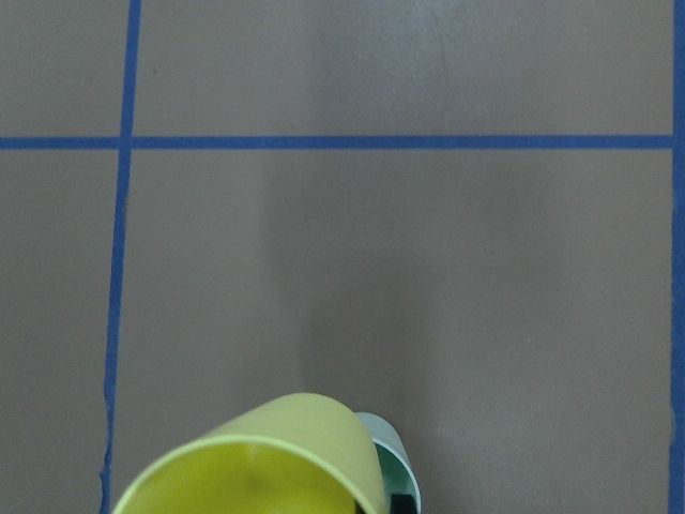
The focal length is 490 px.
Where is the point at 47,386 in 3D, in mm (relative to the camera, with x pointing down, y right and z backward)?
(98, -220, -367)

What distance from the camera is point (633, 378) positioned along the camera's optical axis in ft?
1.007

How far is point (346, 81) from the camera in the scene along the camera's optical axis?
12.98 inches

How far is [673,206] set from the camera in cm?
30.1

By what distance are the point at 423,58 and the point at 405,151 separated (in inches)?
2.41

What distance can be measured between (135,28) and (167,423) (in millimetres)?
284

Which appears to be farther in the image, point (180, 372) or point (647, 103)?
point (180, 372)

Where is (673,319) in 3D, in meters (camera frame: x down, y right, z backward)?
(0.040, 0.204, -0.303)

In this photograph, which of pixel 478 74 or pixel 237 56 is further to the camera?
pixel 237 56

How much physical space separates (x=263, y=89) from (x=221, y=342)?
0.177 m

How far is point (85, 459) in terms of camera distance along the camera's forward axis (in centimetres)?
36.4

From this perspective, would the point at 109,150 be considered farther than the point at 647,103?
Yes

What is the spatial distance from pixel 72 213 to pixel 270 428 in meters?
0.295

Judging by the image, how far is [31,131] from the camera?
36.6cm

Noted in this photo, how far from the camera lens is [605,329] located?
0.309 metres

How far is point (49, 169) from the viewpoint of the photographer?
36.4 centimetres

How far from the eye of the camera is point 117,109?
1.164 feet
